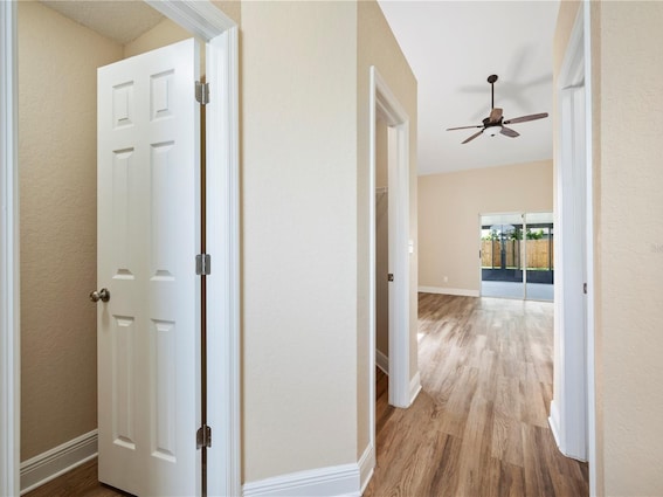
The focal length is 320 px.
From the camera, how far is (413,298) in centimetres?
260

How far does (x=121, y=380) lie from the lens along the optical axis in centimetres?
146

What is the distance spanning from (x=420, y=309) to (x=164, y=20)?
544cm

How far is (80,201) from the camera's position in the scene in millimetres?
1704

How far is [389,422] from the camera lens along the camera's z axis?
2111 millimetres

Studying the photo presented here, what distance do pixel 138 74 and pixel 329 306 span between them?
139 centimetres

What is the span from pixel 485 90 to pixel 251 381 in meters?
3.93

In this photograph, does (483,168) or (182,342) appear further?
(483,168)

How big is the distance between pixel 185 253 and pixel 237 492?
1.01m

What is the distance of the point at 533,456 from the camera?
178 cm

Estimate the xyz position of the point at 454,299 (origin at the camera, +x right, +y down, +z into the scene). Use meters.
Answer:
(2.61, 1.11, 6.89)

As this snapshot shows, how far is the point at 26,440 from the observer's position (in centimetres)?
149

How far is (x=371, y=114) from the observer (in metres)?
1.65

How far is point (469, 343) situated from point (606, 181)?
3180mm

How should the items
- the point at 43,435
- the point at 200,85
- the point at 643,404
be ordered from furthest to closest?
the point at 43,435 → the point at 200,85 → the point at 643,404

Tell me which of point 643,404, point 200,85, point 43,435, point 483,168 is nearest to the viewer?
point 643,404

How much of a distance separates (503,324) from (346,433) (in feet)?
13.6

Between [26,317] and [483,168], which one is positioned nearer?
[26,317]

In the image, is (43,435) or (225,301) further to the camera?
(43,435)

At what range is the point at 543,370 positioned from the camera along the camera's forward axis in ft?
9.89

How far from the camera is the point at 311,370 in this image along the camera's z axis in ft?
4.67

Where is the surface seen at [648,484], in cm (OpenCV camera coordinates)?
(97, 72, 101)

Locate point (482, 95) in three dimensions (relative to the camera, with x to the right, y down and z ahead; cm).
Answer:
(176, -180, 378)
